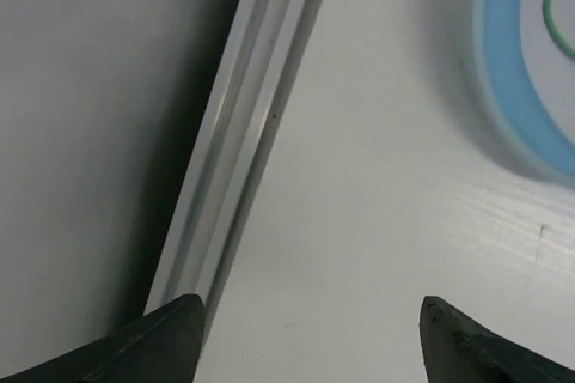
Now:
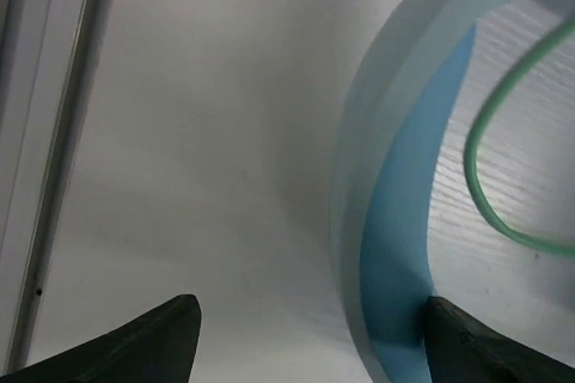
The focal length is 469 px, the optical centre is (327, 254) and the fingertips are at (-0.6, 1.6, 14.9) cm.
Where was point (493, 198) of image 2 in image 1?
[564, 32]
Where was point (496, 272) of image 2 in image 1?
[571, 87]
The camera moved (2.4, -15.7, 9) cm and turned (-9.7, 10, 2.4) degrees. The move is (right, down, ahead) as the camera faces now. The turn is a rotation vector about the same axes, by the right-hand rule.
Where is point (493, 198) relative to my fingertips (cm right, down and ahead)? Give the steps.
In image 1: (564, 32)
Lens distortion: small
Corrected for the turn = (564, 32) rotated by (9.7, -10, -2.4) degrees = (475, -63)
Parallax in y = -63 - 198 = -261 px
Pixels from centre = -63 - 254 = -317 px
Depth = (focal length * move down - pixels from centre * move ahead) / parallax = (469 * (-15.7) - (-317) * 9) / (-261) = (-7363.3 - (-2853)) / (-261) = -4510.3 / (-261) = 17.3 cm
Right of the camera = (x - centre x) * depth / focal length = (493 - 327) * 17.3 / 469 = 6.1 cm
Down from the camera = (y - centre y) * depth / focal length = (198 - 254) * 17.3 / 469 = -2.1 cm
From the fingertips = (right, down, depth) - fingertips = (6.1, -2.1, 17.3) - (-0.6, 1.6, 14.9) = (6.7, -3.7, 2.4) cm
Would closing now pinch that exact spot? no
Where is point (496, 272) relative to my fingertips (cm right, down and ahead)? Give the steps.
In image 1: (571, 87)
Lens distortion: small
Corrected for the turn = (571, 87) rotated by (9.7, -10, -2.4) degrees = (480, -2)
Parallax in y = -2 - 272 = -274 px
Pixels from centre = -2 - 254 = -256 px
Depth = (focal length * move down - pixels from centre * move ahead) / parallax = (469 * (-15.7) - (-256) * 9) / (-274) = (-7363.3 - (-2304)) / (-274) = -5059.3 / (-274) = 18.5 cm
Right of the camera = (x - centre x) * depth / focal length = (496 - 327) * 18.5 / 469 = 6.7 cm
Down from the camera = (y - centre y) * depth / focal length = (272 - 254) * 18.5 / 469 = 0.7 cm
From the fingertips = (right, down, depth) - fingertips = (6.7, 0.7, 18.5) - (-0.6, 1.6, 14.9) = (7.3, -0.9, 3.6) cm
Would closing now pinch that exact spot? no
